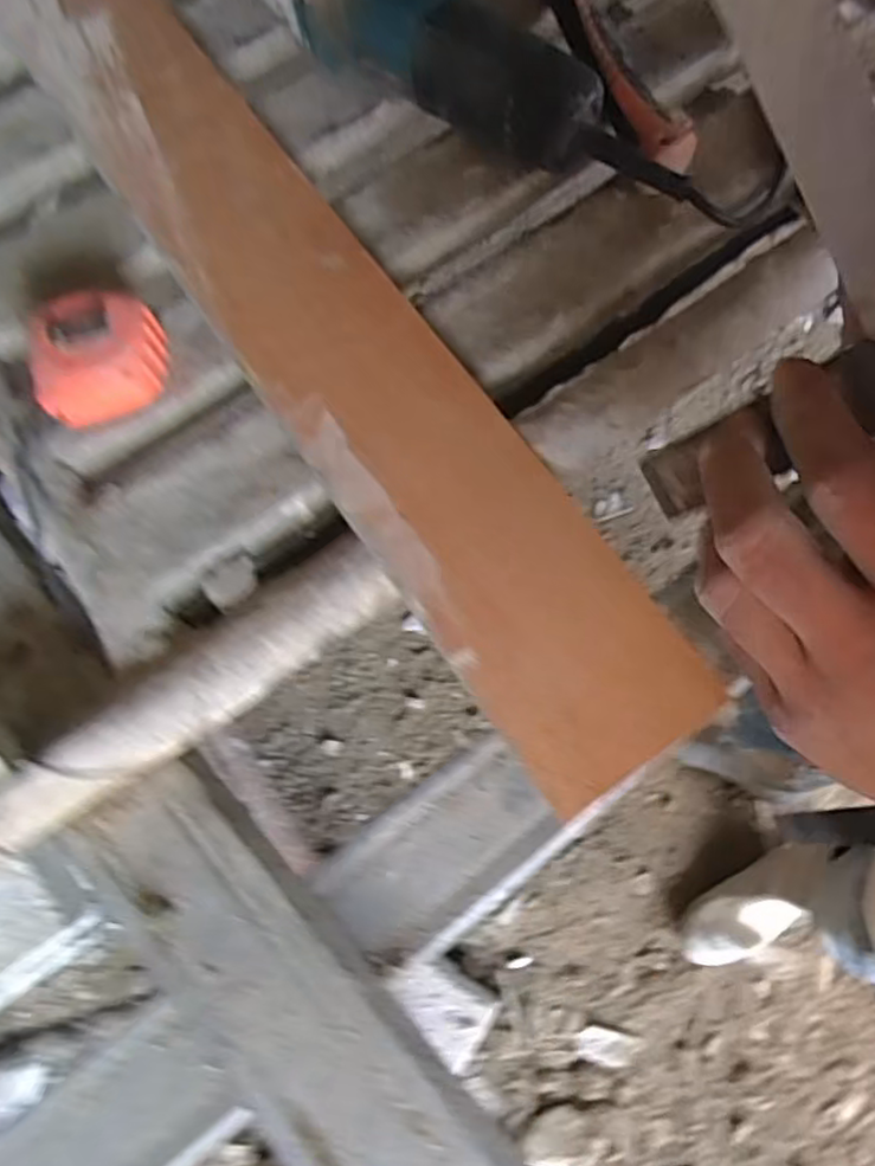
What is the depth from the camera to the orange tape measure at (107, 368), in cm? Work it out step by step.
Opposite edges: (28, 359), (171, 359)
Real size across the view ~ 8.0 cm
Size in the image = 171 - 28 = 143 px
Focal length ~ 770 px
Depth = focal length * real size / size in the image = 770 * 8.0 / 143 = 43.1 cm
